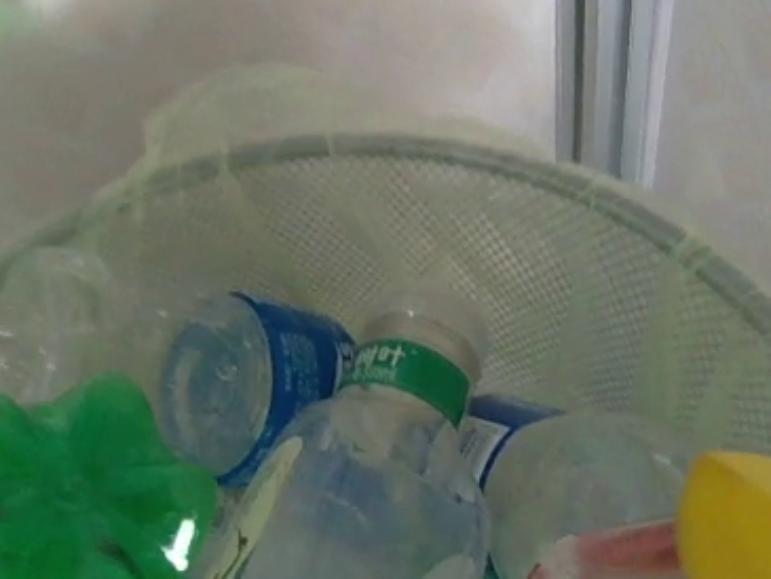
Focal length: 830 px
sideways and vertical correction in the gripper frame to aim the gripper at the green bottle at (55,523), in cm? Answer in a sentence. Aligning the claw with the green bottle at (55,523) in the end effector's frame takes 4.1 centimeters left and 4.9 centimeters down.
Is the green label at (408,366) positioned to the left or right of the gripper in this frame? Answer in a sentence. To center on the green label at (408,366), the arm must translate right.
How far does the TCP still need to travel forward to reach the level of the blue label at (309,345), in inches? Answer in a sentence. The forward distance from the fingertips along the gripper's axis to the blue label at (309,345) is 6.4 inches.
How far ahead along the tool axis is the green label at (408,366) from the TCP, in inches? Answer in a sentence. Looking down the gripper's axis, the fingertips are behind the green label at (408,366) by 5.6 inches.
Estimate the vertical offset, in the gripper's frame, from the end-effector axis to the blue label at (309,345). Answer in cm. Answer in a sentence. In the end effector's frame, the vertical correction needed to align with the blue label at (309,345) is 9.9 centimeters down.
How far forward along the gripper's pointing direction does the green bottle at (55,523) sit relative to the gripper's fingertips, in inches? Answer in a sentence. The axial distance from the jaws to the green bottle at (55,523) is 1.6 inches.
